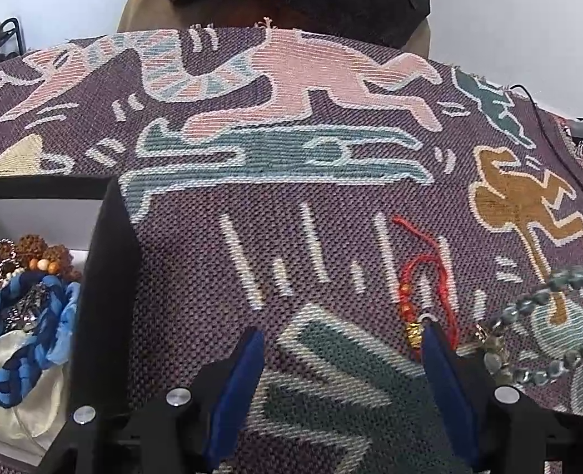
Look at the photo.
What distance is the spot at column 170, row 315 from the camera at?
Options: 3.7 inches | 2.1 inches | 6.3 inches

6.3 inches

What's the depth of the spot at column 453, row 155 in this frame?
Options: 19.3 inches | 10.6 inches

10.6 inches

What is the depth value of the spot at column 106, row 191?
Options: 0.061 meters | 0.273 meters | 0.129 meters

0.129 meters

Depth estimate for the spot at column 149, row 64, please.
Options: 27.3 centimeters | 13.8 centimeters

27.3 centimeters

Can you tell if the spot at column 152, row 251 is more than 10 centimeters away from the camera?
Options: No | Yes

Yes

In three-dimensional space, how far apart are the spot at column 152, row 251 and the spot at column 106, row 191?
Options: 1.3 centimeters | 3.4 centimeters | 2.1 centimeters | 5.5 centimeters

5.5 centimeters

